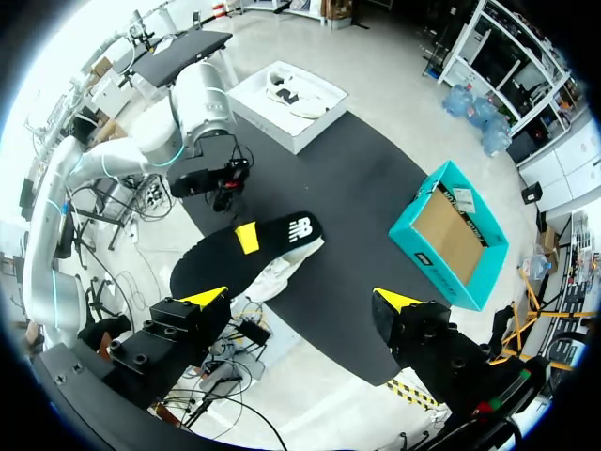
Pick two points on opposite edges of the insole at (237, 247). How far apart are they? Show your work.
Physical size ≈ 7.6 cm
Edges: (224, 229), (257, 275)
Size in the image = sqrt((257 - 224)^2 + (275 - 229)^2) = 57 px
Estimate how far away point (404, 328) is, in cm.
6.9
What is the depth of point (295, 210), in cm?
61.5
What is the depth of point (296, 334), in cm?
112.0
